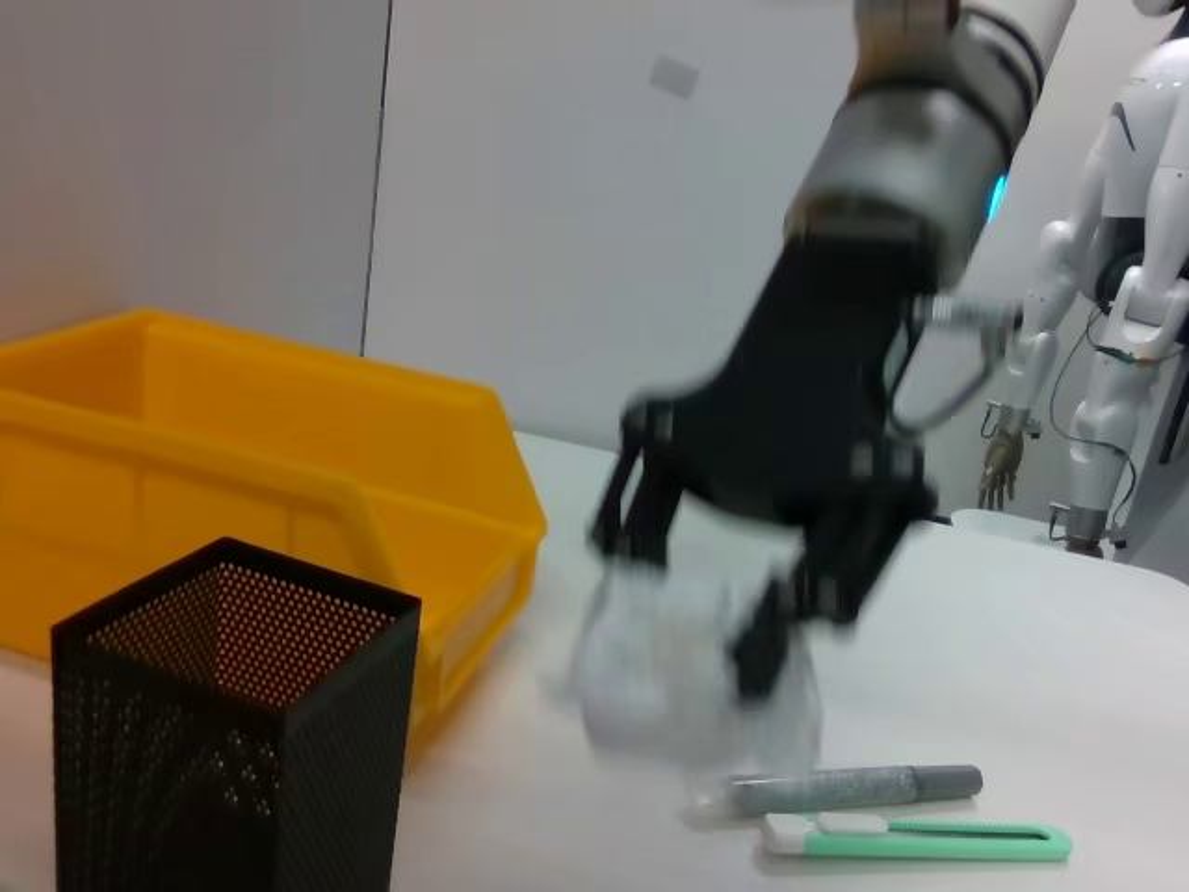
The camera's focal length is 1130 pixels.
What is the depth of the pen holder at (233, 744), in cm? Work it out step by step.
Physical span ≈ 9.7 cm
Opposite edges: (52, 715), (409, 715)
Span in pixels = 409 - 52 = 357 px
Distance = focal length · physical span / span in pixels = 1130 · 9.7 / 357 = 30.7 cm
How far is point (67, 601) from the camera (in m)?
0.449
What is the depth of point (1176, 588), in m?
0.728
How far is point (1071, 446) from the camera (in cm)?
172.8
